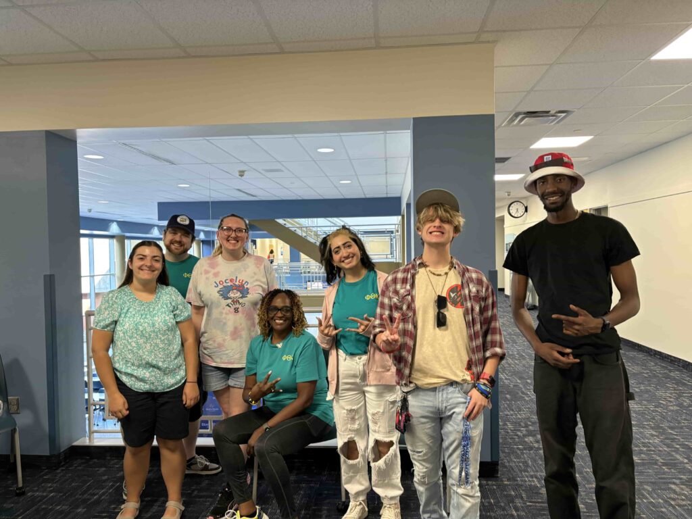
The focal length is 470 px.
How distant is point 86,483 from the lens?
9.53 feet

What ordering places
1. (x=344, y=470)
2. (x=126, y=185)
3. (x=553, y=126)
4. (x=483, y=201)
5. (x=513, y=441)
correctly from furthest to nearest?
(x=126, y=185) → (x=553, y=126) → (x=513, y=441) → (x=483, y=201) → (x=344, y=470)

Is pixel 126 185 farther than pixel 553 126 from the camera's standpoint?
Yes

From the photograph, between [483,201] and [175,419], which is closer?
[175,419]

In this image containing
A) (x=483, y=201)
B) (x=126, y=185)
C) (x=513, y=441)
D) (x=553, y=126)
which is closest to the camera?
(x=483, y=201)

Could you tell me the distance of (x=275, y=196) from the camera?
1080cm

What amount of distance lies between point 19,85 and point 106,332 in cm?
199

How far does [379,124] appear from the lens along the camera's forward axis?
10.2 feet

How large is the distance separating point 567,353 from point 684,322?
193 inches

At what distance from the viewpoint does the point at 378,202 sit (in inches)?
450

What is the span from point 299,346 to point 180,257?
102 cm

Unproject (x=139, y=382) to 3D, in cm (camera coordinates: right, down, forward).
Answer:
(-103, 62, 236)

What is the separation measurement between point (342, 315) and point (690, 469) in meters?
2.60

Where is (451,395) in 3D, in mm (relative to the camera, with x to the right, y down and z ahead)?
(402, 517, 1788)

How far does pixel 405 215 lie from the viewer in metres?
9.50

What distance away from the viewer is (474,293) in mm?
1826

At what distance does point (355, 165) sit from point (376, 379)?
17.7 ft

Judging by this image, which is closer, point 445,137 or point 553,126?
point 445,137

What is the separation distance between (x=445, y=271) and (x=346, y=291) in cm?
57

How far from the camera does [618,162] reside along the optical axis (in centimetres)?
737

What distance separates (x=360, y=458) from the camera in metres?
2.31

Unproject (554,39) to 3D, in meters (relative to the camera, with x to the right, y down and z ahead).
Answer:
(1.28, -1.35, 2.88)

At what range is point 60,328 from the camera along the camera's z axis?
322 cm
